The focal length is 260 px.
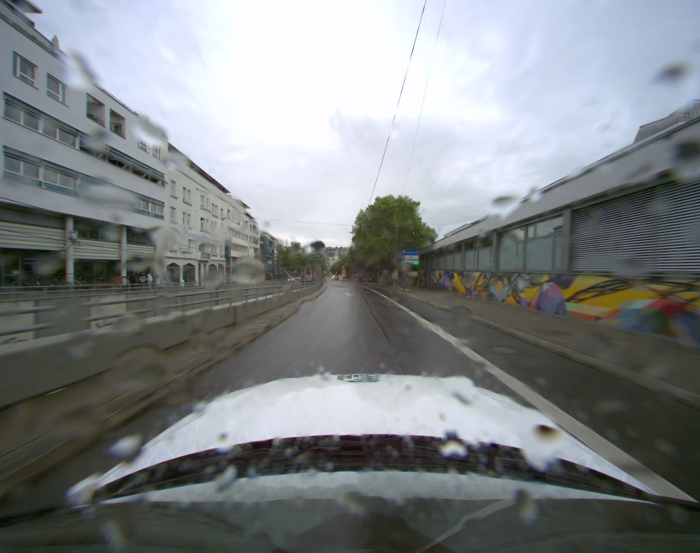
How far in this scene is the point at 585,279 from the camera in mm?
9055

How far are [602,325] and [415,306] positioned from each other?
7402 mm

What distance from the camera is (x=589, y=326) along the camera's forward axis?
746 cm

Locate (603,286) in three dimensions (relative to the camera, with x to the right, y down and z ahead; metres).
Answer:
(7.89, 0.36, 8.29)

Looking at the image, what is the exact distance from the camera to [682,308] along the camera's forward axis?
6.16 metres

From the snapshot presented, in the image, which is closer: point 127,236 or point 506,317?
point 506,317

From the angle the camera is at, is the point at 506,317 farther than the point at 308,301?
No

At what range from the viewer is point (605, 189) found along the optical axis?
26.7 ft

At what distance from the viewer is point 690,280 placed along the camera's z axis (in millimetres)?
6002

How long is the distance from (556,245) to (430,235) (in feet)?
72.7

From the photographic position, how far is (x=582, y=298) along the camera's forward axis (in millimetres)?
9162

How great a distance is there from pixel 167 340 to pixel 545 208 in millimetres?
13800

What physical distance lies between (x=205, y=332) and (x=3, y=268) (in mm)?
24095

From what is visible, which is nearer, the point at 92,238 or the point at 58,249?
the point at 58,249

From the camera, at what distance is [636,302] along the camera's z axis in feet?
23.9

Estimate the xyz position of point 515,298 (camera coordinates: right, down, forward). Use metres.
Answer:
(8.40, 1.23, 13.68)

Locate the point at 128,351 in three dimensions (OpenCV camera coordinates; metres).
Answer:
(-3.60, 1.20, 4.16)

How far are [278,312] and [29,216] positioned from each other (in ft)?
74.7

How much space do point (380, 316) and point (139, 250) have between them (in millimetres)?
31266

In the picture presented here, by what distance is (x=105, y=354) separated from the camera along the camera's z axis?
12.5ft

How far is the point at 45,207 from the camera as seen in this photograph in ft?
61.9

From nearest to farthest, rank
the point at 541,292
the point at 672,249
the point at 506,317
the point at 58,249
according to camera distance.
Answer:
the point at 672,249, the point at 506,317, the point at 541,292, the point at 58,249

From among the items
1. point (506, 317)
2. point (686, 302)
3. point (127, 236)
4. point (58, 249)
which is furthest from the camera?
point (127, 236)
